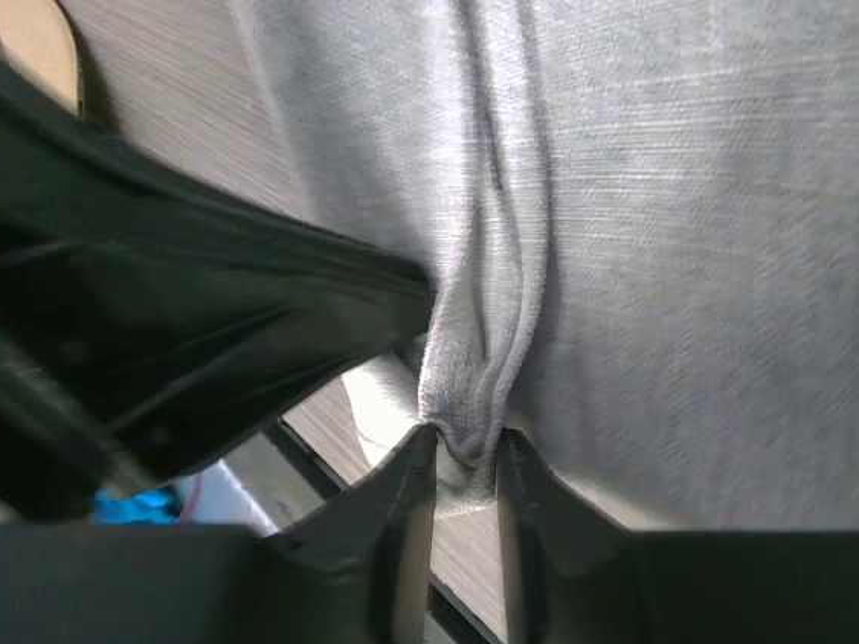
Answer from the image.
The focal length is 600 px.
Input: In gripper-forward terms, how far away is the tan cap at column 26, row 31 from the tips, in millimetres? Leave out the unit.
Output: 253
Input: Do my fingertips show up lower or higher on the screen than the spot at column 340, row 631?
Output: higher
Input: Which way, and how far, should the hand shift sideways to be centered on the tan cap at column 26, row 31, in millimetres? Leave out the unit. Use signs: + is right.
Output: -235
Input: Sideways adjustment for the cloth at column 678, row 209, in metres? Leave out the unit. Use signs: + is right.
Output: 0.04
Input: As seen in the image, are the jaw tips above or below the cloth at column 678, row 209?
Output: below
